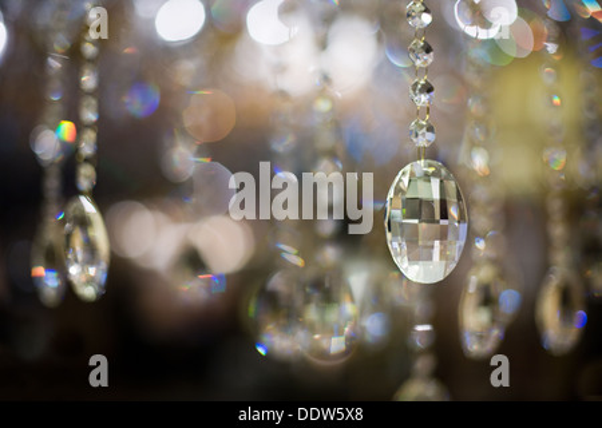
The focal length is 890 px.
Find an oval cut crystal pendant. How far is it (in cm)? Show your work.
Position in the image: (426, 221)
Edges: (424, 161), (427, 282)
Size in the image = √((427 − 424)² + (282 − 161)²) = 121 px
True size ≈ 4.8 cm
Distance = focal length × true size ÷ size in the image = 890 × 4.8 ÷ 121 = 35.3 cm
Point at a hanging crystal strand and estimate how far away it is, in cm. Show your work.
Position in the image: (327, 246)
Edges: (324, 3), (329, 361)
Size in the image = √((329 − 324)² + (361 − 3)²) = 358 px
True size ≈ 18.1 cm
Distance = focal length × true size ÷ size in the image = 890 × 18.1 ÷ 358 = 45.0 cm
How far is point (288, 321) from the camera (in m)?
0.485
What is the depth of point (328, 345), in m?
0.452
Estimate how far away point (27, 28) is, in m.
0.685
